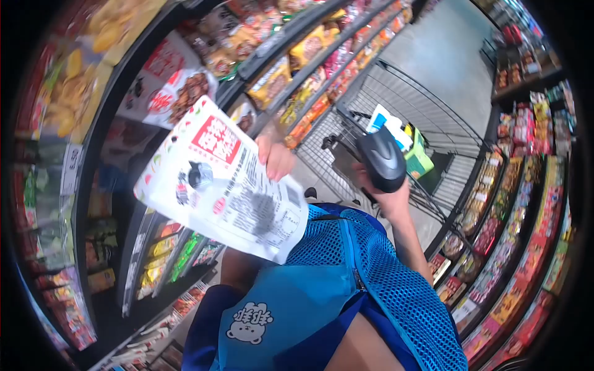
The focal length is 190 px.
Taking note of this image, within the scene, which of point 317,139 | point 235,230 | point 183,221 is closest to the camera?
point 183,221

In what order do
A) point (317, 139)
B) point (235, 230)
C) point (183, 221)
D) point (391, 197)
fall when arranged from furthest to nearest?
1. point (317, 139)
2. point (391, 197)
3. point (235, 230)
4. point (183, 221)

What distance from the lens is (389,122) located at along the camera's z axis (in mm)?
871

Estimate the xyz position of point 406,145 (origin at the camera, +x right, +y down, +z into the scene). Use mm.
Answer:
(572, -189, 841)

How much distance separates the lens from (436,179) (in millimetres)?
754

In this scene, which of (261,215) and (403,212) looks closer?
(261,215)

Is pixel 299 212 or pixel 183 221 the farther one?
pixel 299 212

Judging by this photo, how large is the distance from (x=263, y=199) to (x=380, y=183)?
17.6cm

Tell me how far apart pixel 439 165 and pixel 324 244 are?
848 mm

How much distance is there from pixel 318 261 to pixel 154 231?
509 millimetres

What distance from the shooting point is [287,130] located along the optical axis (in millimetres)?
925

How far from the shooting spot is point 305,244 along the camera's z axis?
33.3 centimetres

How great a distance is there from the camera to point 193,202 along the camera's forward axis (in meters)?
0.196

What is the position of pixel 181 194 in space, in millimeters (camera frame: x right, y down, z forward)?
(-126, 13, 183)

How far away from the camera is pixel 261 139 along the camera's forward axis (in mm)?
298

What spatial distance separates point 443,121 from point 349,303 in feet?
3.049

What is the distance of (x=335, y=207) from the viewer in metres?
0.473

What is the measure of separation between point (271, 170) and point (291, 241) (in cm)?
11.8

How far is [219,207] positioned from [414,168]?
902 mm

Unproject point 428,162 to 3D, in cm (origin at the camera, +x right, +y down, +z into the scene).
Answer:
(66.3, -9.6, 76.7)

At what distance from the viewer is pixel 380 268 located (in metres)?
0.252

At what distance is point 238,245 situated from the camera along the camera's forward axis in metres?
0.243

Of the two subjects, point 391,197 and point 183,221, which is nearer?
point 183,221
